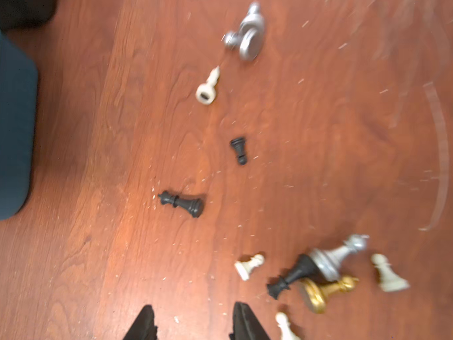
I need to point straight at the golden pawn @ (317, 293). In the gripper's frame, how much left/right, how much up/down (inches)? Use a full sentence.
It's 3 in right and 2 in down in the gripper's frame.
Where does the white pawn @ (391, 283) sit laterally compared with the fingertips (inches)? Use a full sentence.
I need to move sideways to line up with the white pawn @ (391, 283), and the move is 5 in right.
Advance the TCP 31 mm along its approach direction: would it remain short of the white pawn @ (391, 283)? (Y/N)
Y
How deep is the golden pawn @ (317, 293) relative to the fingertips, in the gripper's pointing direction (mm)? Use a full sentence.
The axial distance from the jaws to the golden pawn @ (317, 293) is 51 mm.
